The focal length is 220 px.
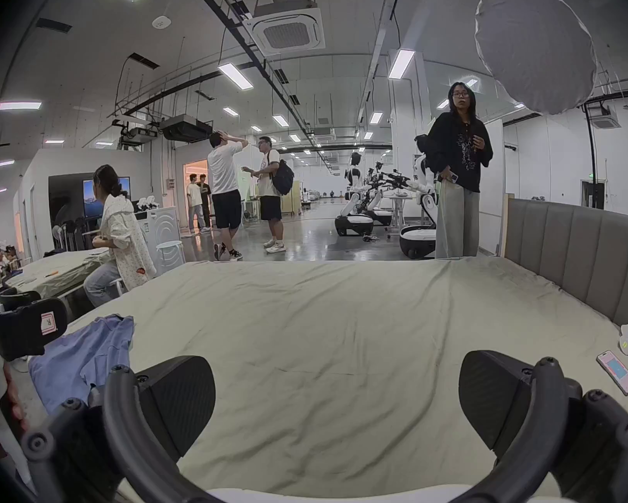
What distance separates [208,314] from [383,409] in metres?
0.59

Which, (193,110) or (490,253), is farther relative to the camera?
(193,110)

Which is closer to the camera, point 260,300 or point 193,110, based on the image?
point 260,300

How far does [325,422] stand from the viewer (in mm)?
289

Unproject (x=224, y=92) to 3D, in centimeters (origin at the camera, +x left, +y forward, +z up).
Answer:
(360.6, 672.5, 609.4)

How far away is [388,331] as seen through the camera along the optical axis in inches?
20.62

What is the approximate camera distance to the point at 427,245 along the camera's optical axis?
2.41 meters

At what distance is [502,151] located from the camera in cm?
178.4

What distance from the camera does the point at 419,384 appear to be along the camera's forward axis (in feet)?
1.10

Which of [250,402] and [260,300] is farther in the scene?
[260,300]

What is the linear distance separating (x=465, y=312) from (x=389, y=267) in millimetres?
492

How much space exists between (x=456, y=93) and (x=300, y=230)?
173.22 inches

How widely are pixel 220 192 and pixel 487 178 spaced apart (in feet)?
11.48

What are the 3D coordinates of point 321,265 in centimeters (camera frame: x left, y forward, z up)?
(-3.6, 110.6, -6.8)

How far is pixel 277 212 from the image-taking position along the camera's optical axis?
3206 mm

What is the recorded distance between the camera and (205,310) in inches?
26.87

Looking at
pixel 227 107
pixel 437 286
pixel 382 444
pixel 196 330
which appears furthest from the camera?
pixel 227 107

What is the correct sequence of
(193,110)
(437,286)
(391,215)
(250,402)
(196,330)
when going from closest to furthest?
(250,402)
(196,330)
(437,286)
(391,215)
(193,110)

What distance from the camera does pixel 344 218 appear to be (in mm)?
4063

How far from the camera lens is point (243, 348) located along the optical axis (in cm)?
49.0

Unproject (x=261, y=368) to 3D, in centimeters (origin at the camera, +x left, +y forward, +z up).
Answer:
(11.7, 42.6, -24.9)

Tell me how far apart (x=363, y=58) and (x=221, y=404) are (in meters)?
8.03

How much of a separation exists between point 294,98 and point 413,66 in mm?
4946
